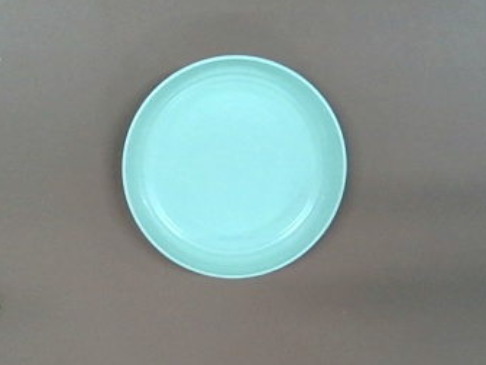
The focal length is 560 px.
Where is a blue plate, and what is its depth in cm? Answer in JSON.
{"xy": [235, 149], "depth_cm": 51.2}
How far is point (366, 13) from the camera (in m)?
0.478
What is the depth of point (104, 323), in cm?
57.1
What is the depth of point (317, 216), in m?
0.516
